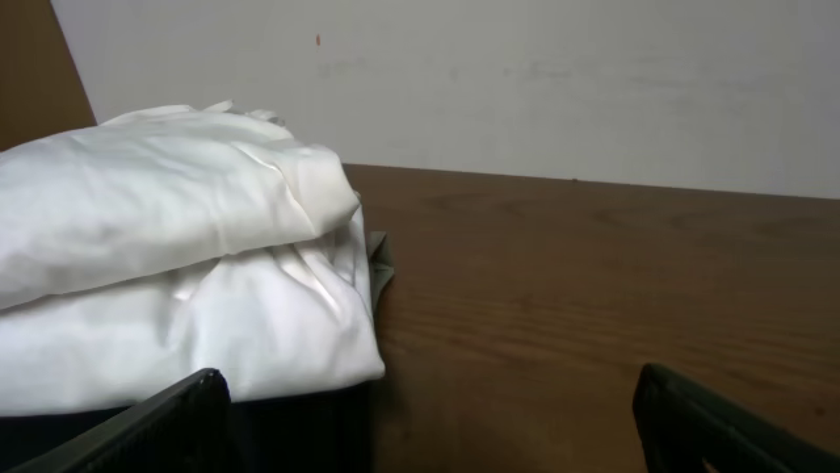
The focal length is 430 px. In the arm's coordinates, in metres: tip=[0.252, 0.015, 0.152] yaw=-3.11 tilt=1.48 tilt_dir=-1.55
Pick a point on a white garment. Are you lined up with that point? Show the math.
White garment: at (171, 283)
Spot straight below the gripper: below the image
Error right in the image ~ -0.107 m
Error up in the image ~ 0.085 m
Image right, in the arm's axes = (cos(yaw), sin(yaw)) = (cos(-3.11), sin(-3.11)) = (-1.000, -0.032)
Image up, in the arm's axes = (-sin(yaw), cos(yaw)) = (0.032, -1.000)
Move = error right * image right + error up * image up = -0.107 * (-1.000, -0.032) + 0.085 * (0.032, -1.000) = (0.110, -0.082) m
New position = tip + move = (0.252, 0.015) + (0.110, -0.082) = (0.362, -0.067) m
Length of the move = sqrt(0.110**2 + (-0.082)**2) = 0.137 m
Lined up (within 0.02 m)? 0.137 >= 0.02, so no
